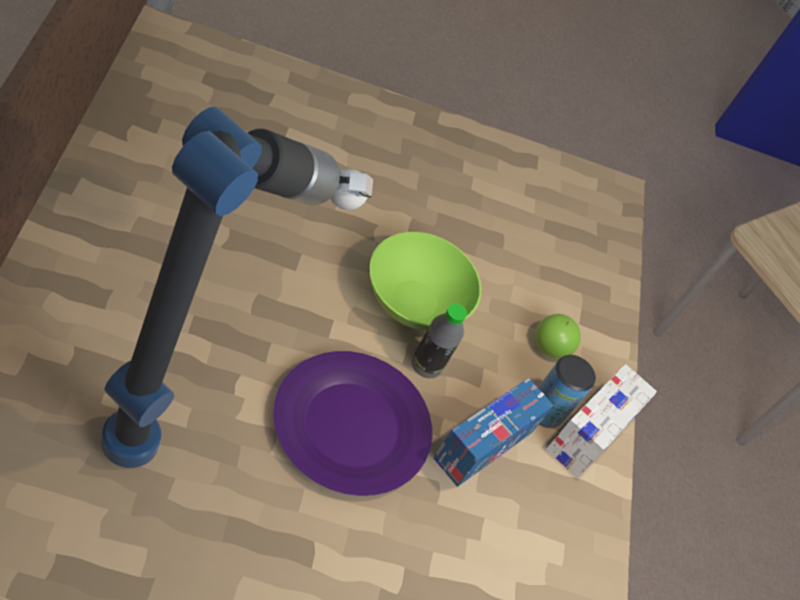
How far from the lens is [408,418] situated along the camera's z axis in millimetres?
1627

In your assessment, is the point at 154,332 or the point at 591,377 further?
the point at 591,377

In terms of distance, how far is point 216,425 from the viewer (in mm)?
1538

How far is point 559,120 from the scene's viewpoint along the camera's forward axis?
3.50 metres

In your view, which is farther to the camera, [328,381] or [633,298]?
[633,298]

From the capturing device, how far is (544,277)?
74.48 inches

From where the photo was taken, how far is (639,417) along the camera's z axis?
287.2 centimetres

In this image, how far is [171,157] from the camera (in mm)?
1805

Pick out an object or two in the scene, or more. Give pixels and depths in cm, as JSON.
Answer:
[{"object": "plate", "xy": [352, 423], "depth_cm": 160.1}]

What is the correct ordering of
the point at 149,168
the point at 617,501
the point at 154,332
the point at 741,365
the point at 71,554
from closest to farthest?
the point at 154,332
the point at 71,554
the point at 617,501
the point at 149,168
the point at 741,365

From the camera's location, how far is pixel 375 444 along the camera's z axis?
1591 millimetres

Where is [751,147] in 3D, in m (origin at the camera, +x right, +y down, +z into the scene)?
(1.219, -0.529, 3.691)

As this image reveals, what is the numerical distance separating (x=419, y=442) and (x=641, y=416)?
55.88 inches

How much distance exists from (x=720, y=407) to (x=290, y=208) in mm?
1651

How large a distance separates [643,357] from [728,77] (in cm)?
143.7

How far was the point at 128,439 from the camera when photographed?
142.8 cm

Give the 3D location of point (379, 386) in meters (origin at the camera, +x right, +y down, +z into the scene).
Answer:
(-0.032, 0.134, 1.648)

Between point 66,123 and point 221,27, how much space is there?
1.68 metres
